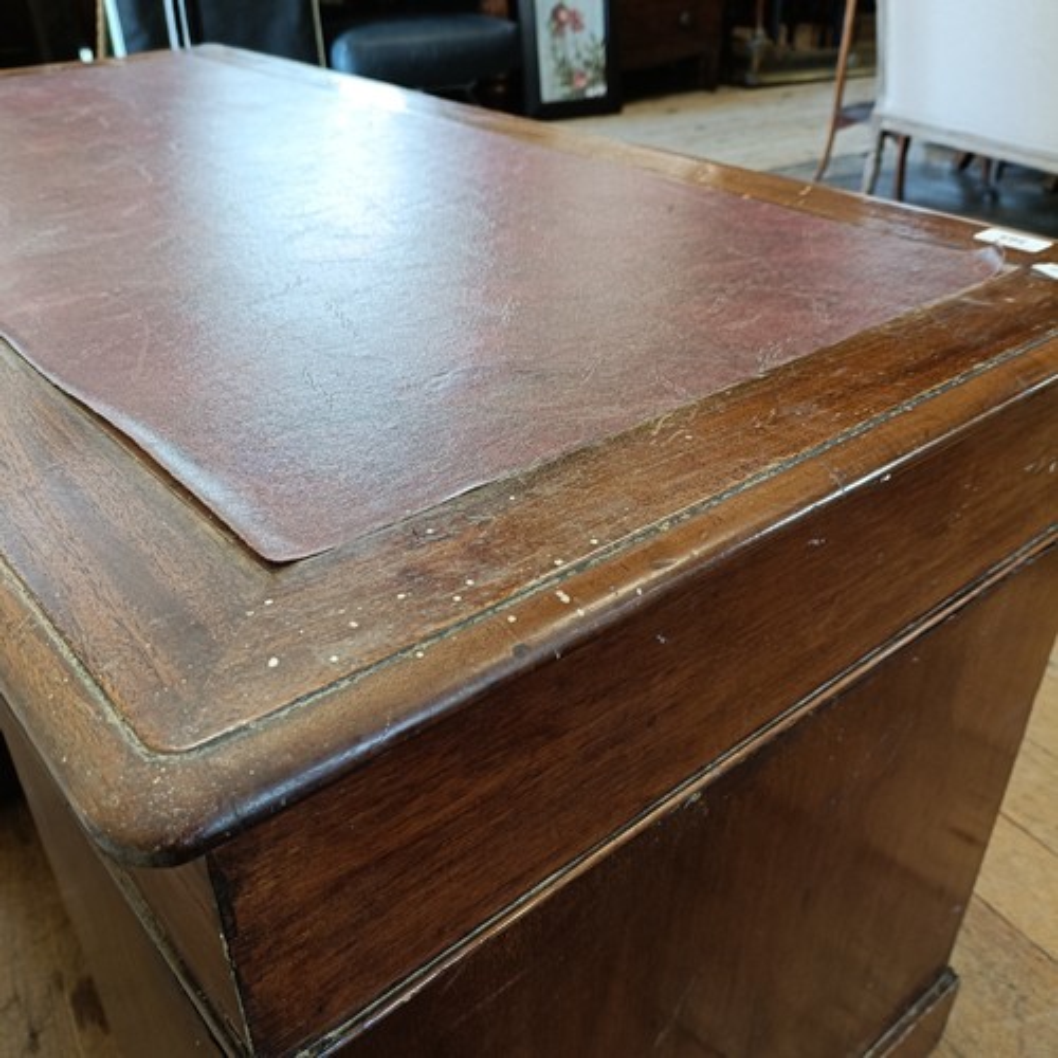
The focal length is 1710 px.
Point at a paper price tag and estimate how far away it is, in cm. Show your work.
Pixel: (1014, 240)
Edges: (974, 235), (1050, 246)
Size in the image = sqrt((1050 - 974)^2 + (246 - 235)^2) = 77 px
Physical size ≈ 6.3 cm
Depth = focal length * physical size / size in the image = 1710 * 6.3 / 77 = 139.9 cm
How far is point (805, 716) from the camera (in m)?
1.203
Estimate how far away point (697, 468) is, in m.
1.091
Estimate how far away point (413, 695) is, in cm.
94.6
